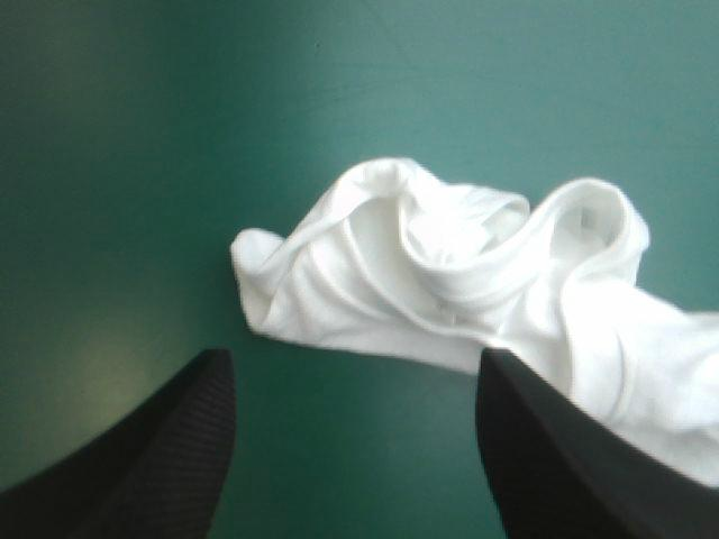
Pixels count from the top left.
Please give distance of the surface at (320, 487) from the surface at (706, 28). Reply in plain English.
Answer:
Best guess: 30.4 cm.
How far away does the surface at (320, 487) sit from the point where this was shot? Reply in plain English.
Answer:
Maybe 27.8 cm.
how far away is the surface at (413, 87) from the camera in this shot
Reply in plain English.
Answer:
Depth: 28.5 cm.
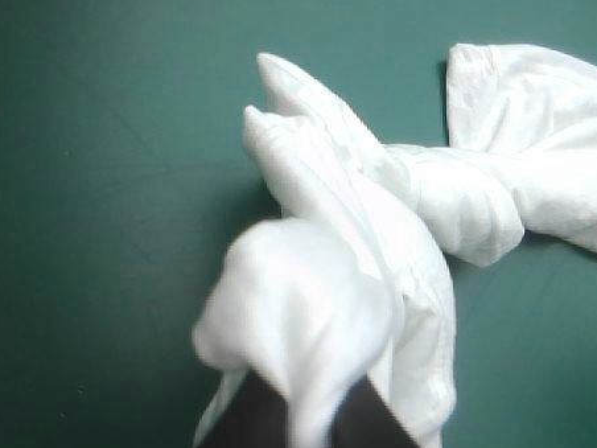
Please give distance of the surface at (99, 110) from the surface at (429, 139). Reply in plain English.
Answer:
Best guess: 20.3 cm.
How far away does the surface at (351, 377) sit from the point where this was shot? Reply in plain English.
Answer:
Maybe 10.3 cm.
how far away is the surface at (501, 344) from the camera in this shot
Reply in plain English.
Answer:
Depth: 39.4 cm.
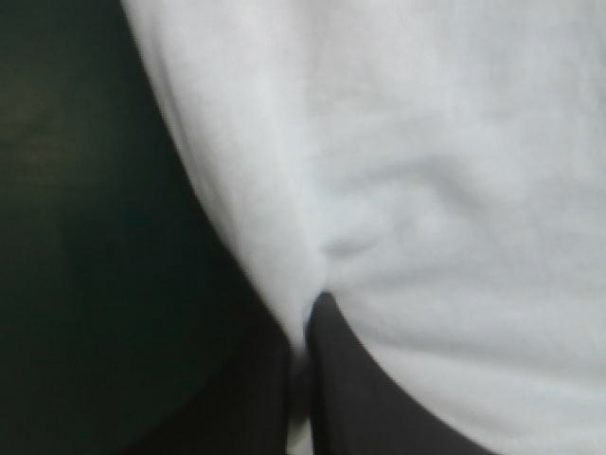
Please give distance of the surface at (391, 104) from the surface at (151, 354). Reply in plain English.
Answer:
Best guess: 8.7 cm.
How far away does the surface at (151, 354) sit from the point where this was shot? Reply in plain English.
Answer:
Maybe 12.2 cm.
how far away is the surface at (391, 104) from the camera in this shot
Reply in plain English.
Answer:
Depth: 10.8 cm.
